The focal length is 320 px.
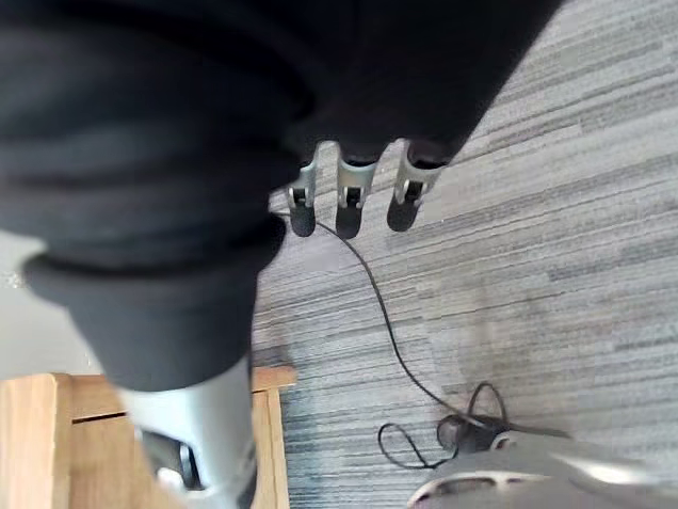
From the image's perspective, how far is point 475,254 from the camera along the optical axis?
0.566 metres

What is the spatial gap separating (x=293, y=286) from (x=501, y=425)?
0.443m

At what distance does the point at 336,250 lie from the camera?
0.666 m

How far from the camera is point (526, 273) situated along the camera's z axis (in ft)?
1.751

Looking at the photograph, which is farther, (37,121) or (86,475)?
(86,475)

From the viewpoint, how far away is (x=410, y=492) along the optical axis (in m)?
0.532

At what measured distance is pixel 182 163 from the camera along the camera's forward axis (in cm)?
4.2

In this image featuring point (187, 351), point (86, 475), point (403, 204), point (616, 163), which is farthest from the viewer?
point (616, 163)

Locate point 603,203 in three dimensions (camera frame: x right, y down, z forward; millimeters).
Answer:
(413, -79, 515)

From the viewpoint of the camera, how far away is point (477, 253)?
56.5cm

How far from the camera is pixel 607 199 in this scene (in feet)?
1.689

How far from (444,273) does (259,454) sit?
1.380 ft

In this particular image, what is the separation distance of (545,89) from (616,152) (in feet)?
0.521

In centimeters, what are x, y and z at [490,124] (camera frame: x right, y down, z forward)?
(27.4, -23.4, 60.0)

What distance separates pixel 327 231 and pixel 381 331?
0.233m

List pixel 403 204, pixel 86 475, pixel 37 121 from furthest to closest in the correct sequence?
1. pixel 86 475
2. pixel 403 204
3. pixel 37 121

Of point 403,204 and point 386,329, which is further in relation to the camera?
point 386,329

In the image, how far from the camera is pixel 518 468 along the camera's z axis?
28.5 centimetres

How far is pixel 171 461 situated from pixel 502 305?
56.4 cm

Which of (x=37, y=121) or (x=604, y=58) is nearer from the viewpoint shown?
(x=37, y=121)

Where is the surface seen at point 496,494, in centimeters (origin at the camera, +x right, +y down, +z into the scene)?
(12.2, 18.7, 24.6)

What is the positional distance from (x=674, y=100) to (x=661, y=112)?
0.086ft

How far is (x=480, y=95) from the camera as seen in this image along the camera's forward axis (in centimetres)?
6.4
